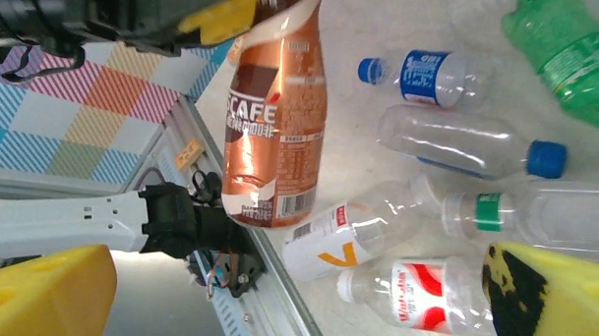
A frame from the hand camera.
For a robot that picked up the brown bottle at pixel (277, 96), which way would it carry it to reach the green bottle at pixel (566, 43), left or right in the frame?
right
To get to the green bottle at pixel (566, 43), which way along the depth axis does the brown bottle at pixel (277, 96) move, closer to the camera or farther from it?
farther
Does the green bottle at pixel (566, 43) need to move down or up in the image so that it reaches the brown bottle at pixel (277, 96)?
down
